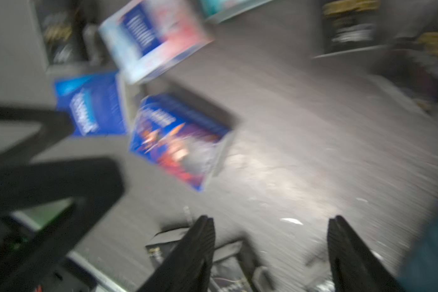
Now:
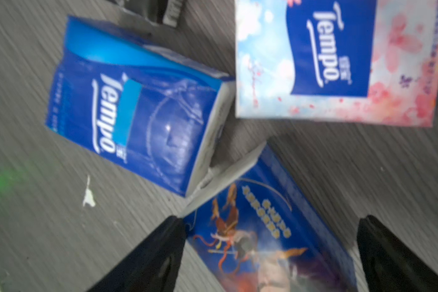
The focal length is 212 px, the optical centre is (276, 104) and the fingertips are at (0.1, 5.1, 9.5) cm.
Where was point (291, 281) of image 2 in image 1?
[185, 142]
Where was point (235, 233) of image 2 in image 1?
[152, 133]
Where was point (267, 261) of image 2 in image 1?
[170, 139]
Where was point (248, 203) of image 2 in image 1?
[151, 115]
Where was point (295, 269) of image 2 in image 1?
[183, 135]
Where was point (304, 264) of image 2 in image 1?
[186, 130]
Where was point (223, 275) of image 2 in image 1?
[158, 159]
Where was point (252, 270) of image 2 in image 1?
[167, 148]
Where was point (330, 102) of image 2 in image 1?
[153, 53]
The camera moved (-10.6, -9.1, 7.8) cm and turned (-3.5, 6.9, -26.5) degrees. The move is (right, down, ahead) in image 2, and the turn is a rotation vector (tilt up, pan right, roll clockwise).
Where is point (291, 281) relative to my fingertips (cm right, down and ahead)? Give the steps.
Same point in image 1: (185, 142)
Lens distortion: small
Without the rotation = (185, 142) rotated by (3.5, -6.9, 26.5) degrees = (149, 78)
Shift in y = 78 - 281 = -203 px
Pixels from centre = 78 - 104 = -26 px
Depth = (focal length * move down - pixels from centre * move ahead) / shift = (212 * (-9.1) - (-26) * 7.8) / (-203) = (-1929.2 - (-202.8)) / (-203) = -1726.4 / (-203) = 8.5 cm
Right of the camera: about 0.7 cm
Down from the camera: about 6.7 cm
Offset = (right, down, depth) - fingertips = (0.7, 6.7, 8.5) - (0.1, 5.1, 9.5) = (0.6, 1.6, -1.0) cm
Between the fingers? yes
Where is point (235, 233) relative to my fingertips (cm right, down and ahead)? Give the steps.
Same point in image 1: (152, 133)
Lens distortion: small
Without the rotation = (152, 133) rotated by (3.5, -6.9, 26.5) degrees = (119, 53)
Shift in y = 53 - 233 = -180 px
Pixels from centre = 53 - 104 = -51 px
Depth = (focal length * move down - pixels from centre * move ahead) / shift = (212 * (-9.1) - (-51) * 7.8) / (-180) = (-1929.2 - (-397.8)) / (-180) = -1531.4 / (-180) = 8.5 cm
Right of the camera: about -1.6 cm
Down from the camera: about 4.8 cm
Offset = (right, down, depth) - fingertips = (-1.6, 4.8, 8.5) - (0.1, 5.1, 9.5) = (-1.7, -0.3, -1.0) cm
Between the fingers? yes
